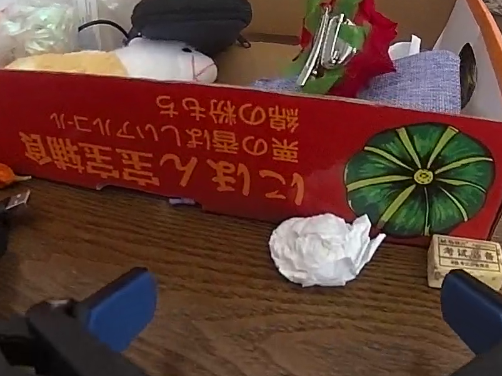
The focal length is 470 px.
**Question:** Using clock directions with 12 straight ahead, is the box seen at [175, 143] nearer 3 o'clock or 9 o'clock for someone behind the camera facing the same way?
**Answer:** 9 o'clock.

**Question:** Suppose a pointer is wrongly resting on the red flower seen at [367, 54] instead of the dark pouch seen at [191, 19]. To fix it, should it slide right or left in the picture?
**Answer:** Left.

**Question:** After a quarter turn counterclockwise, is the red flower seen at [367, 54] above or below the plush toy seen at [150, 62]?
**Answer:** Above.

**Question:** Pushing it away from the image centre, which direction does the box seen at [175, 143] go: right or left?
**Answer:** Left.

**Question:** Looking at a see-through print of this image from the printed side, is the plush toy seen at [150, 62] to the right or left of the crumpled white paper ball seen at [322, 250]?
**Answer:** Left.

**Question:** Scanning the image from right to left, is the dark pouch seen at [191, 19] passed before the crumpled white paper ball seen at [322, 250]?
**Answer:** No.

